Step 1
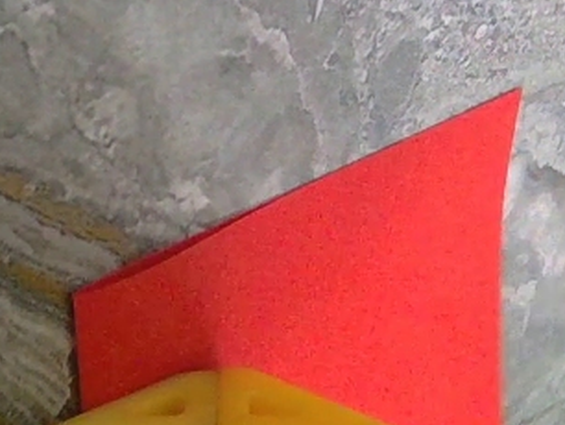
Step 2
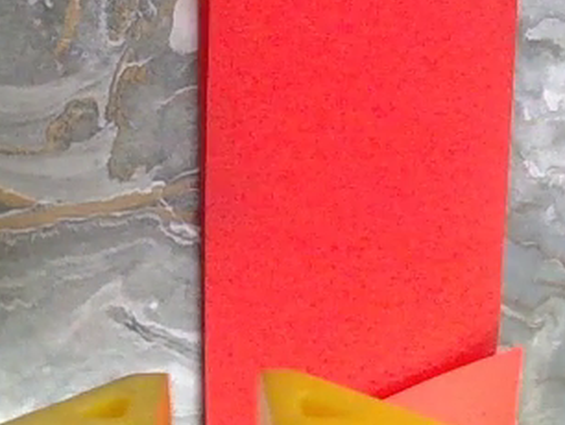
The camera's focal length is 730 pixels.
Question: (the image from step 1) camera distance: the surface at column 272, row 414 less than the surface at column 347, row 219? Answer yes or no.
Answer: yes

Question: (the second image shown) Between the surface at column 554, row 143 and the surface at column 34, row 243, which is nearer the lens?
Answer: It's the surface at column 34, row 243.

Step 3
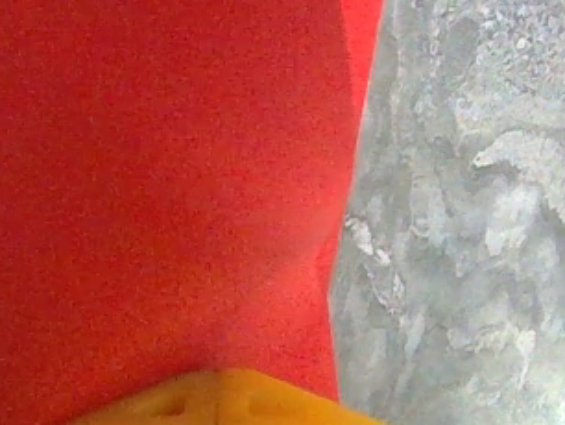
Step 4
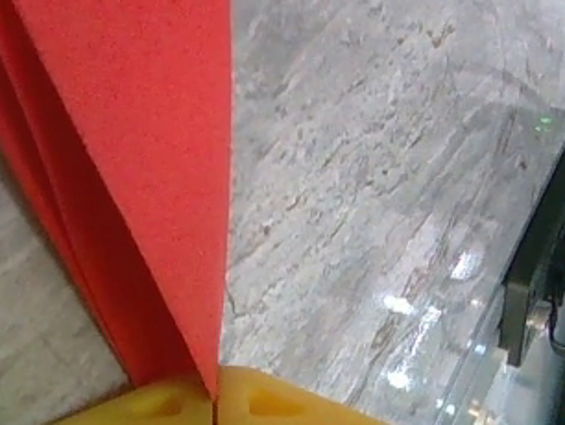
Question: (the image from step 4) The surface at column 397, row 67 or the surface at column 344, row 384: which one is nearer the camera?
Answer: Closer: the surface at column 397, row 67

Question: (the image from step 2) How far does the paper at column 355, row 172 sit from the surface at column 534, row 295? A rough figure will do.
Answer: 10 cm or so.

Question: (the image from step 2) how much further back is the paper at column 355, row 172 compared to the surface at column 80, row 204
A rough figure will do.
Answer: Estimated 4 cm.

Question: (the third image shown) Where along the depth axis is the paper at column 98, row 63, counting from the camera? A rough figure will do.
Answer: 6 cm.

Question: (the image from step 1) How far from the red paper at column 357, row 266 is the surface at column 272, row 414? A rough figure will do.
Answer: Looks like 4 cm.

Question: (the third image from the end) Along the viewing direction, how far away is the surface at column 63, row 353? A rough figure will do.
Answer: It's roughly 11 cm from the lens.

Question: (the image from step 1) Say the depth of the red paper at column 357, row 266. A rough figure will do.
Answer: Approximately 11 cm.

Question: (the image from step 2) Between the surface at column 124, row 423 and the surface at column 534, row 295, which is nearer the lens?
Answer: The surface at column 124, row 423 is nearer the lens.

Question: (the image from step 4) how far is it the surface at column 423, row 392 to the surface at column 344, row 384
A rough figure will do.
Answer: My estimate is 8 cm.

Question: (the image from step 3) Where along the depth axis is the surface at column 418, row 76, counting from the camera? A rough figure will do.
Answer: Maybe 11 cm.

